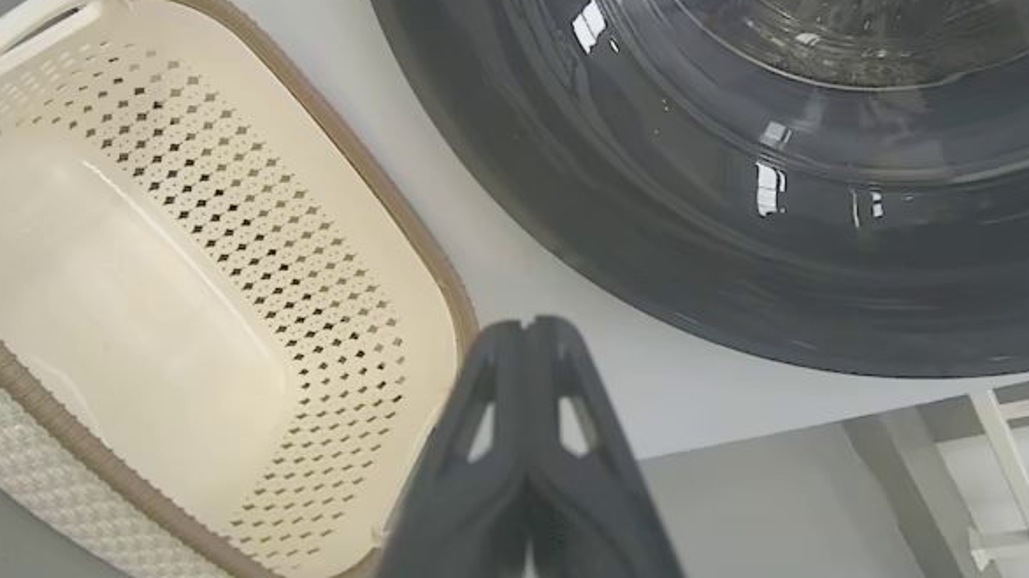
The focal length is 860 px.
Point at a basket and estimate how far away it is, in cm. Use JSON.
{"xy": [148, 294], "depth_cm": 49.2}
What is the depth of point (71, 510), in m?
0.349
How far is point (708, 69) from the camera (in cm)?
40.6
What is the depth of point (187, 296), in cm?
51.1
